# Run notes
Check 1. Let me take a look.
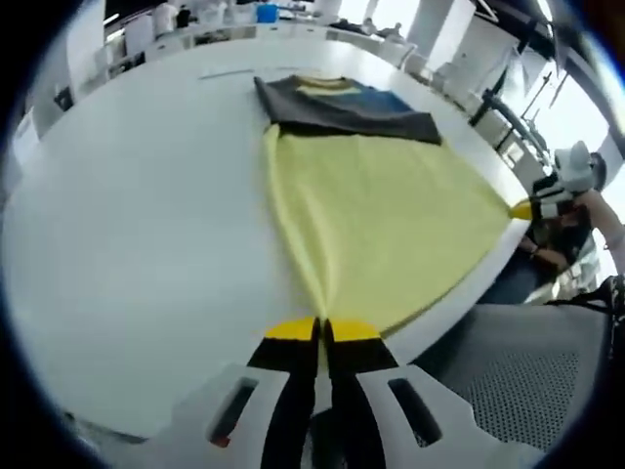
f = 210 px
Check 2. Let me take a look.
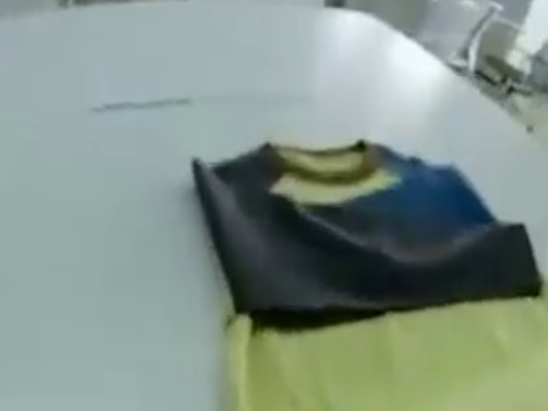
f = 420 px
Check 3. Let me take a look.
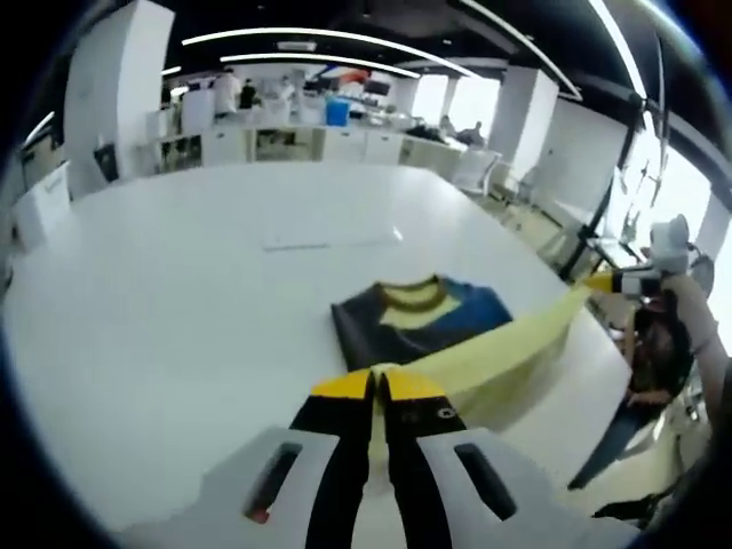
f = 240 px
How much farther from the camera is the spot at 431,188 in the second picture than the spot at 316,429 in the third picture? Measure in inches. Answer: 14.4 inches
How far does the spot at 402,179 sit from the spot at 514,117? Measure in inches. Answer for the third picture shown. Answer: 151.9 inches
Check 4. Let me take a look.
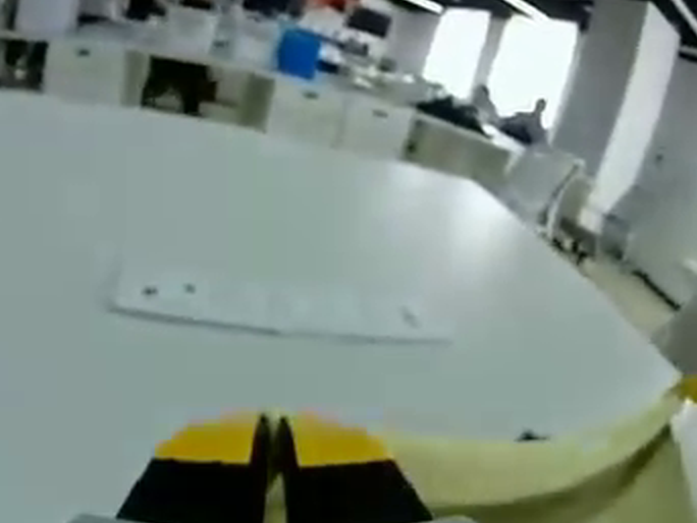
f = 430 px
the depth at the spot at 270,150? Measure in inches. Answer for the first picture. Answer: 8.1 inches
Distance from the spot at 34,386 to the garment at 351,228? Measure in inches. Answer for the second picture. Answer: 11.0 inches
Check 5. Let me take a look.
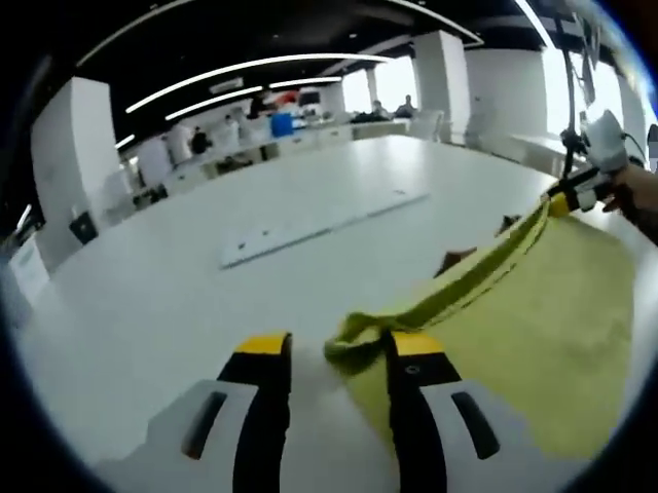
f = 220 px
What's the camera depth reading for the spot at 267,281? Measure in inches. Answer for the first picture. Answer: 5.6 inches
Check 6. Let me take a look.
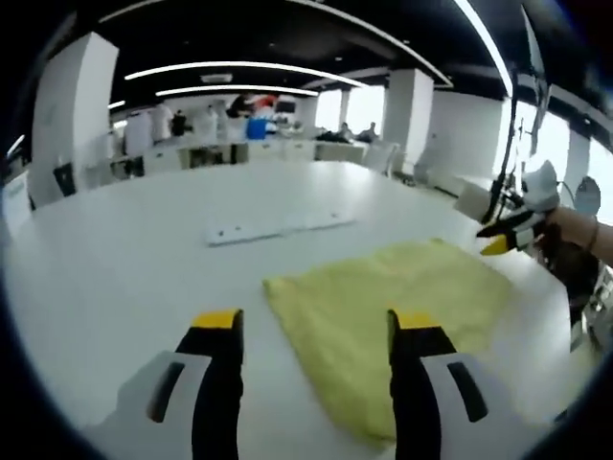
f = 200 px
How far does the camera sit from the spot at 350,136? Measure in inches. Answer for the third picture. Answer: 79.0 inches
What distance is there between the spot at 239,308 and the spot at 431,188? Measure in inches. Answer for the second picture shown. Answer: 10.6 inches
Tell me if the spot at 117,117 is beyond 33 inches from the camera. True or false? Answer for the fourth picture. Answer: False
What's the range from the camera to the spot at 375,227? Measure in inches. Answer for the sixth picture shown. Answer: 15.7 inches
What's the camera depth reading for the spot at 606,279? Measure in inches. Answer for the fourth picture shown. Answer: 131.1 inches
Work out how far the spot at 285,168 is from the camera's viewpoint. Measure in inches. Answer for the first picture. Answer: 7.9 inches
